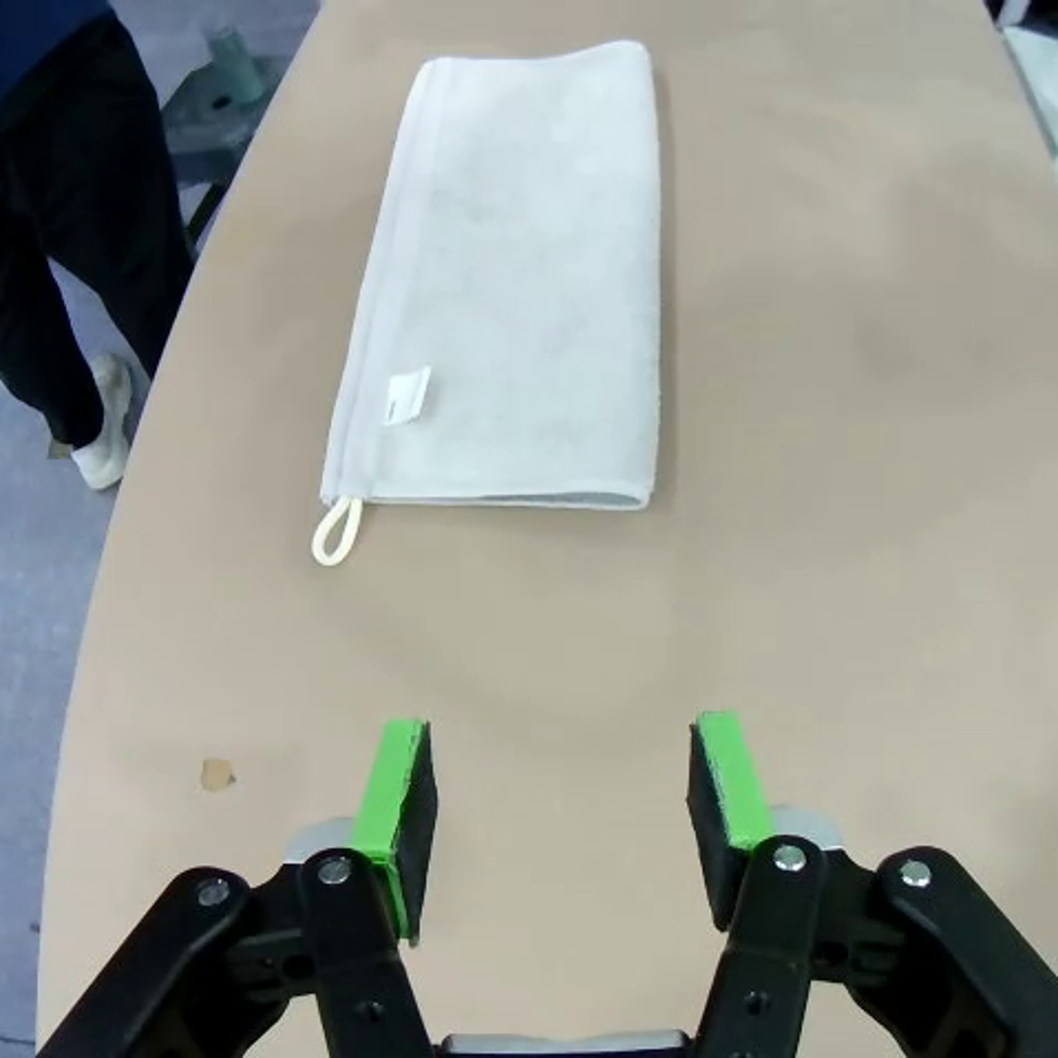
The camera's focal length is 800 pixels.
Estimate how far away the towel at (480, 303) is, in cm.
46.5
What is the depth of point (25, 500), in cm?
142.6
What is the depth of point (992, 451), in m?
0.401
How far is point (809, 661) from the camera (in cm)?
36.9
